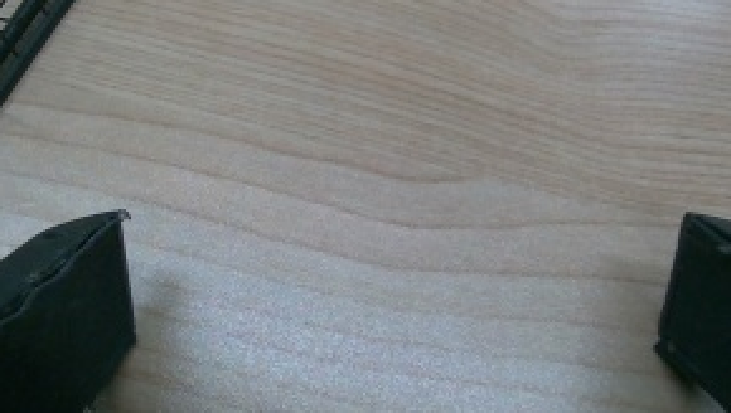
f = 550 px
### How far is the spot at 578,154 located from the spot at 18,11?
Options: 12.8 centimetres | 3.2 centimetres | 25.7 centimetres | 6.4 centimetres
12.8 centimetres

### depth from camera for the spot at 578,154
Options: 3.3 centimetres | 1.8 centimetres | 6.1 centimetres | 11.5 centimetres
11.5 centimetres

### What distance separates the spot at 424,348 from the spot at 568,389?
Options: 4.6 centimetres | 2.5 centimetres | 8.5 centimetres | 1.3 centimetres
2.5 centimetres

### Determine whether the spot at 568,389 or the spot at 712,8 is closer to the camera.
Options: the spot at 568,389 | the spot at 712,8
the spot at 568,389

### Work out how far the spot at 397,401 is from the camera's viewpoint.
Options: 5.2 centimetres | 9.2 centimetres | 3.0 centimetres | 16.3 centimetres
9.2 centimetres

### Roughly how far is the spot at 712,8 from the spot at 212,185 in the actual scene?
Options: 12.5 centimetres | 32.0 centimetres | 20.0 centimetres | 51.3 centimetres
12.5 centimetres

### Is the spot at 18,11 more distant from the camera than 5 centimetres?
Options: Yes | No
Yes

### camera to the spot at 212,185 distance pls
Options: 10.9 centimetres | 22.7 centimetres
10.9 centimetres

